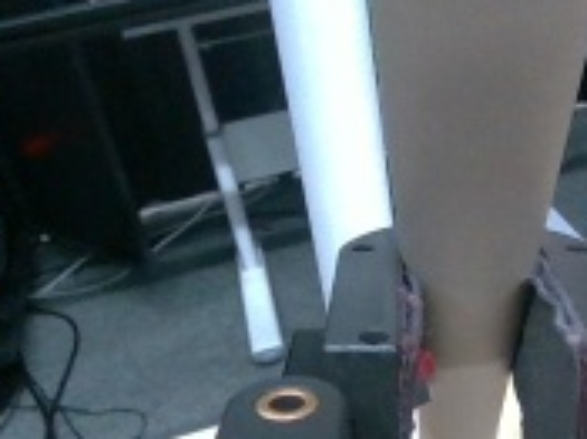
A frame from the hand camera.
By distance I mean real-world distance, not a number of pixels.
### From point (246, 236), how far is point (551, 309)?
1.57 m.

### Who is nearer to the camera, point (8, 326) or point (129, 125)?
Point (8, 326).

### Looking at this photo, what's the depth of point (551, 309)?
0.08 m.

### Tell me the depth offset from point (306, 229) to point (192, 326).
-0.26 m.

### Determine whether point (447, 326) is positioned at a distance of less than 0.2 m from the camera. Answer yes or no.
Yes.

